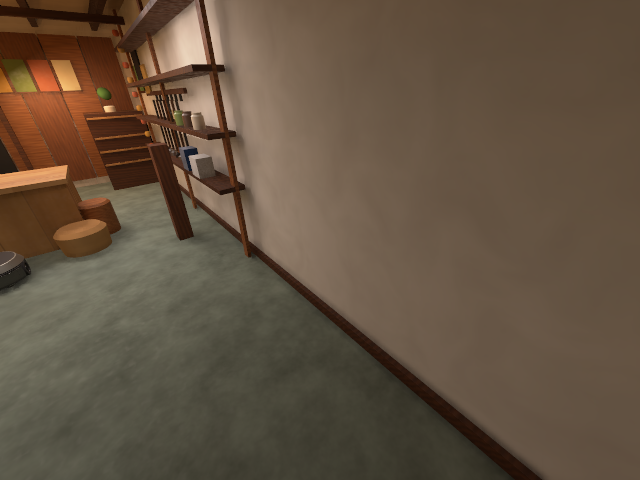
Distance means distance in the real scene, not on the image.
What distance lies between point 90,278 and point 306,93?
2999mm

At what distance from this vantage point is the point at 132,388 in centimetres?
181.9

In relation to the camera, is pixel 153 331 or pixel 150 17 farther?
pixel 150 17

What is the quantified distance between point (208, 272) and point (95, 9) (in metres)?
4.560

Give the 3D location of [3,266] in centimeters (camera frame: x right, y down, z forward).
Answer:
(-320.1, 26.8, 278.6)

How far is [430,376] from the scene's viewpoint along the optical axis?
1.629 meters

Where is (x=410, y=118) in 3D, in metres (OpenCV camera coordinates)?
(0.393, -0.528, 1.197)

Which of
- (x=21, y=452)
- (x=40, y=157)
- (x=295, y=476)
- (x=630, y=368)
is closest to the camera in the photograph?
(x=630, y=368)

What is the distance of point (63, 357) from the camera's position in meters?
2.060

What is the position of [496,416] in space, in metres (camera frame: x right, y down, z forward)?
(0.865, 0.865, 1.350)

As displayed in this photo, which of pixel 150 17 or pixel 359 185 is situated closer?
pixel 359 185

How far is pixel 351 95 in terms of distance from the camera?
1411 mm

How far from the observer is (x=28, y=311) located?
8.292ft

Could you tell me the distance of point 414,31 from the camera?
1066 millimetres

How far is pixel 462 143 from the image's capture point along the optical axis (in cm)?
106.1

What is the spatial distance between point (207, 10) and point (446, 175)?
8.260 feet

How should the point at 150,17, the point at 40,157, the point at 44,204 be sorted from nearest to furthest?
the point at 150,17, the point at 44,204, the point at 40,157

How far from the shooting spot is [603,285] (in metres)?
0.867

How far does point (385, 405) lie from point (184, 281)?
222.1 centimetres

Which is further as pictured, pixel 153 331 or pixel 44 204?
pixel 44 204

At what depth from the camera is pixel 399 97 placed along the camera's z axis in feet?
3.954

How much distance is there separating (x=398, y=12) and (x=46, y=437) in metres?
2.804

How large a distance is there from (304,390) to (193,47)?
10.941ft
